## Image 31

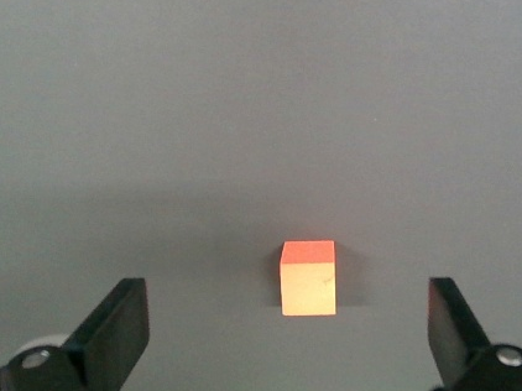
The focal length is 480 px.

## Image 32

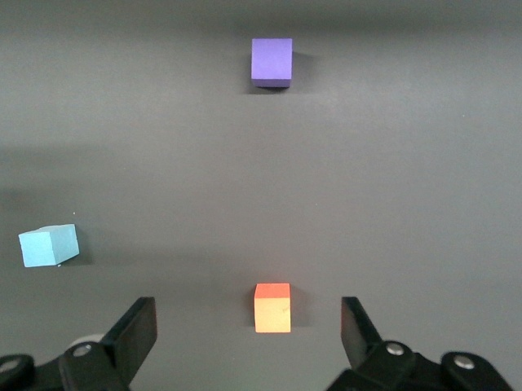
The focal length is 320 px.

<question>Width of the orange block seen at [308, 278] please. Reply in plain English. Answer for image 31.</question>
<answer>Around 62 mm across.</answer>
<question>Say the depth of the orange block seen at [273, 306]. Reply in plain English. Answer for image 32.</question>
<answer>Roughly 534 mm.</answer>
